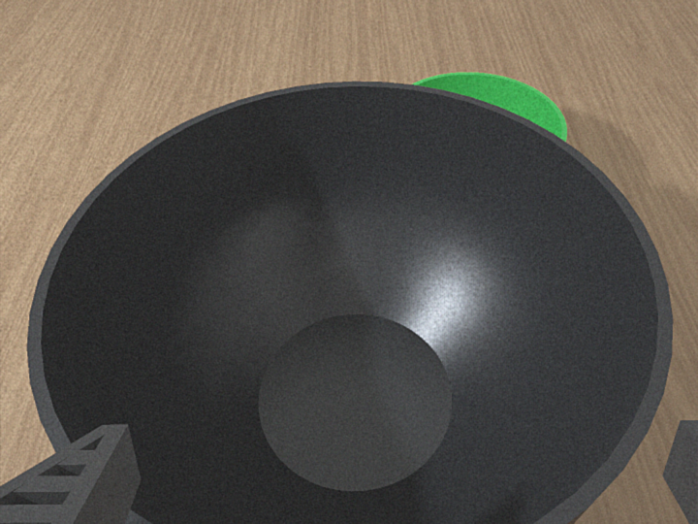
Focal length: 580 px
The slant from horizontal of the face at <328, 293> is 37 degrees.
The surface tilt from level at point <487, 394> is 37 degrees.
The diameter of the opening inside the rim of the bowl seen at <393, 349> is 17 centimetres.
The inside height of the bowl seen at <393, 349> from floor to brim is 9 centimetres.
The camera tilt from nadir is 41 degrees.
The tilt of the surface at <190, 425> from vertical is 44 degrees.
